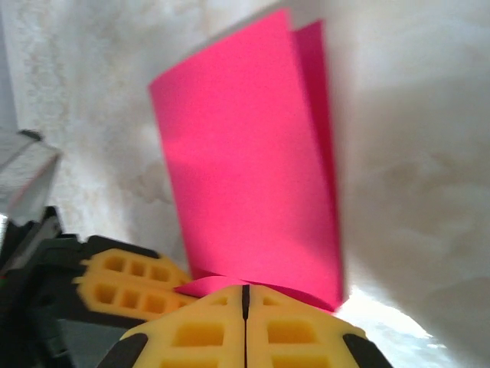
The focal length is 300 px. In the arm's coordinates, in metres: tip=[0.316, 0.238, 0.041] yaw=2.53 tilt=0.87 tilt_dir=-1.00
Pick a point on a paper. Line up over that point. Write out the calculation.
Paper: at (242, 107)
Spot straight below the gripper: (304, 272)
Error right in the image ≈ -0.029 m
Error up in the image ≈ 0.063 m
Image right, in the arm's axes = (cos(yaw), sin(yaw)) = (cos(2.53), sin(2.53)) = (-0.819, 0.574)
Image up, in the arm's axes = (-sin(yaw), cos(yaw)) = (-0.574, -0.819)
Move = error right * image right + error up * image up = -0.029 * (-0.819, 0.574) + 0.063 * (-0.574, -0.819) = (-0.012, -0.068) m
Target = tip + move = (0.316, 0.238) + (-0.012, -0.068) = (0.304, 0.170) m
Distance to move = sqrt((-0.012)^2 + (-0.068)^2) = 0.069 m
Lined up to begin with (within 0.02 m)? 0.069 >= 0.02, so no
